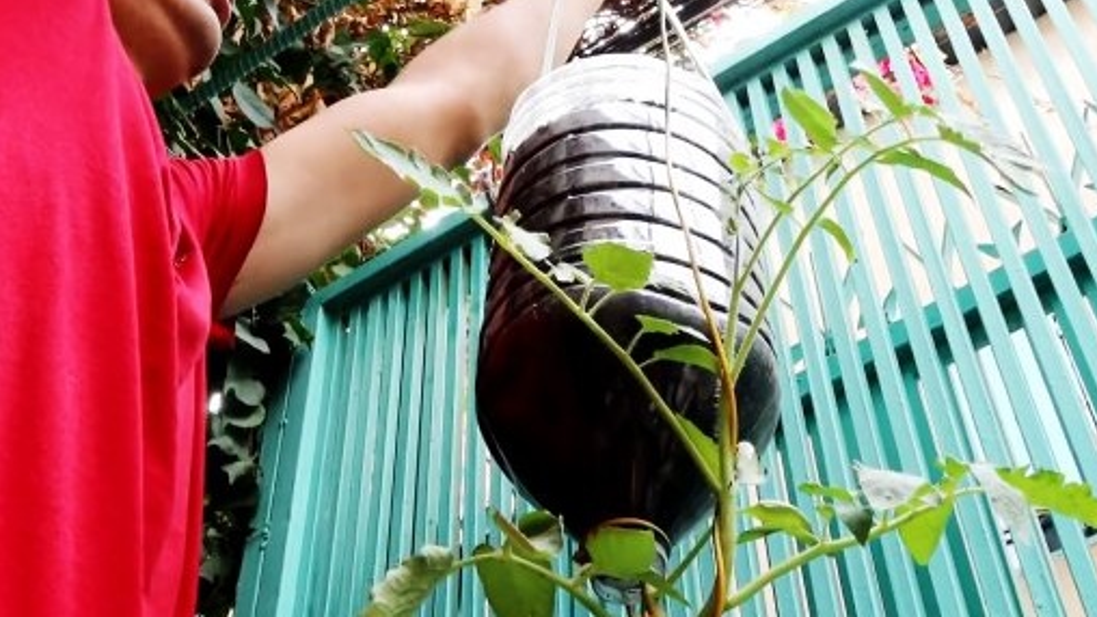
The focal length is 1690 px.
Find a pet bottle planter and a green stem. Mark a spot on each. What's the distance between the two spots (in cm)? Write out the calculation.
Pet bottle planter: pixel (556, 354), depth ≈ 82.2 cm
Green stem: pixel (605, 341), depth ≈ 80.1 cm
Offset in the image plane ≈ 2.5 cm
Depth offset = 82.2 - 80.1 = 2.1 cm
Distance = sqrt(offset in the image plane^2 + depth offset^2) = sqrt(2.5^2 + 2.1^2) = 3.3 cm
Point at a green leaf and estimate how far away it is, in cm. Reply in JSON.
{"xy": [1070, 499], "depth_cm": 78.8}
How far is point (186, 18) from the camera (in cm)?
109.4
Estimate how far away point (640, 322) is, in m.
0.803
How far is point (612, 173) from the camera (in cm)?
89.4
